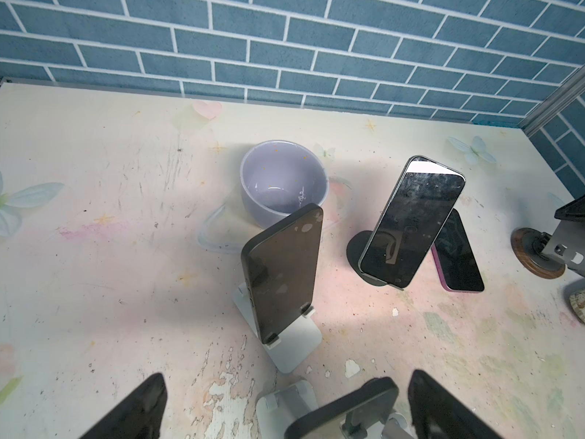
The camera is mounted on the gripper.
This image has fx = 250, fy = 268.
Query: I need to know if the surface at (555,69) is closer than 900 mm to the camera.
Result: Yes.
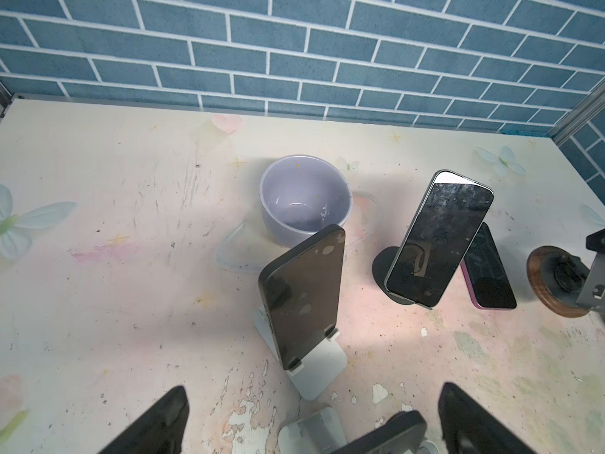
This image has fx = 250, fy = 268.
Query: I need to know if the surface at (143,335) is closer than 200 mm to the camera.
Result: No.
